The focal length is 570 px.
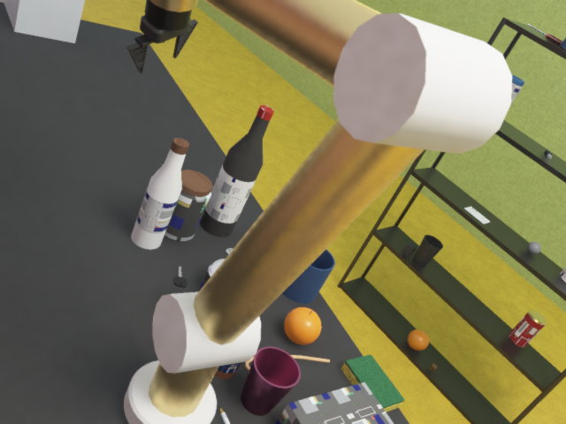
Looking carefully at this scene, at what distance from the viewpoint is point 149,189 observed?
1058 millimetres

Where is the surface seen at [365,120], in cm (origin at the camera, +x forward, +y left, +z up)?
(45.3, -6.5, 7.2)

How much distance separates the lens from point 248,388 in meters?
0.887

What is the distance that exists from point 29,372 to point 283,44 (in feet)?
1.911

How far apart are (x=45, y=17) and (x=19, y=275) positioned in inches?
39.63

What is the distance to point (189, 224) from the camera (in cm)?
114.8

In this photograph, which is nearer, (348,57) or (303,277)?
(348,57)

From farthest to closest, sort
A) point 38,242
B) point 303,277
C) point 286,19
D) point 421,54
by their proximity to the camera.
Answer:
1. point 303,277
2. point 38,242
3. point 286,19
4. point 421,54

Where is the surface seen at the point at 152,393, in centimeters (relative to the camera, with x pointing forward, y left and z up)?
(80.1, 18.3, -25.5)

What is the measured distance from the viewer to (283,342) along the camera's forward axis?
1060 millimetres

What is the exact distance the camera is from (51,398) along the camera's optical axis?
786 millimetres

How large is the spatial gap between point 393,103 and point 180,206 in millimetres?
748

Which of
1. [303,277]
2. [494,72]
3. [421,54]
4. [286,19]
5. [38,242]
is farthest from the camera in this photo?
[303,277]

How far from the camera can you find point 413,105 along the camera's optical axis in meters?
0.414

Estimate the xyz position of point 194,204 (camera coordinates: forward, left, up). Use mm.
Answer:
(1118, 174, 15)

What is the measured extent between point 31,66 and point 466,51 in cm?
136.3

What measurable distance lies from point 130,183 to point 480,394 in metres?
1.573

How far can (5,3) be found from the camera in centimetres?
174.0

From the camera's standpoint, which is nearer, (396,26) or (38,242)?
(396,26)

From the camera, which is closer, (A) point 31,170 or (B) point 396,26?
(B) point 396,26

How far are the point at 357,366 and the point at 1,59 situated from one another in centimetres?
117.7

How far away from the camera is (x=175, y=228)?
114.6 centimetres

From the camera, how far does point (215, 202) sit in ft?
3.946
